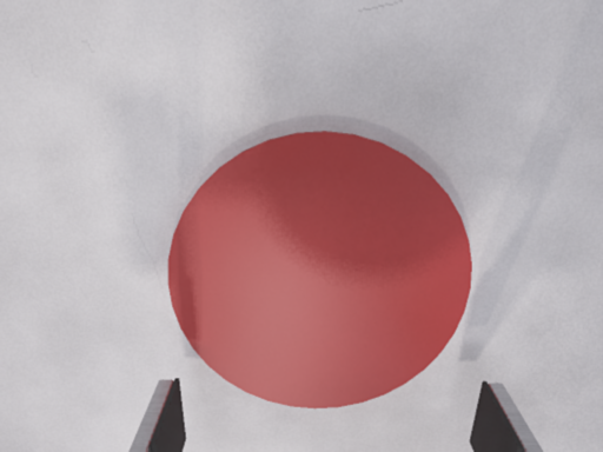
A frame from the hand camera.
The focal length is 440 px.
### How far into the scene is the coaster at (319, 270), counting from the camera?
It's roughly 13.6 cm from the lens.

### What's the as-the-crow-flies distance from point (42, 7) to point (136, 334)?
approx 10.1 cm

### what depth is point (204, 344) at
Around 14.5 cm.

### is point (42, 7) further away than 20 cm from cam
No

